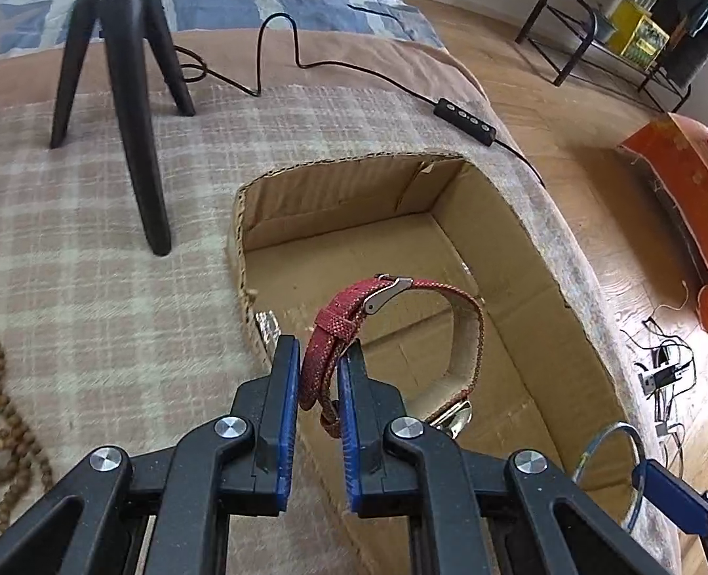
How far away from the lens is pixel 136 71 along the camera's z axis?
157 millimetres

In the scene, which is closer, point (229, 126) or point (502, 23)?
point (229, 126)

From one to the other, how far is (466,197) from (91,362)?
0.257m

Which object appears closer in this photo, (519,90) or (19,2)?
(19,2)

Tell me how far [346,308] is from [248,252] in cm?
14.0

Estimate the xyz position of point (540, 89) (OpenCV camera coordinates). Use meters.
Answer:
(0.740, -0.734, 1.303)

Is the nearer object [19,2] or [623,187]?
[19,2]

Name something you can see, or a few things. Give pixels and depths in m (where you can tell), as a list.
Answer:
- cardboard box (497, 254): 0.261 m
- watch (383, 315)
- tripod (121, 50): 0.146 m
- bed (52, 240): 0.201 m

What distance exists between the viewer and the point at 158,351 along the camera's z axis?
0.199 meters

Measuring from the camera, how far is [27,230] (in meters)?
0.196

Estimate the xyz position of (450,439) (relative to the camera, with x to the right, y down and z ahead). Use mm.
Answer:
(21, 32, 79)

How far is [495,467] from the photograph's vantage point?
0.248 ft

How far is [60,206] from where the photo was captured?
8.34 inches

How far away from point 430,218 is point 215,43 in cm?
27.1

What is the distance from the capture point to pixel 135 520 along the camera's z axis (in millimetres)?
64

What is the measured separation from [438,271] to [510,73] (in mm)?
1363

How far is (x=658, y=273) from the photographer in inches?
40.14

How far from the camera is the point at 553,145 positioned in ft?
3.632
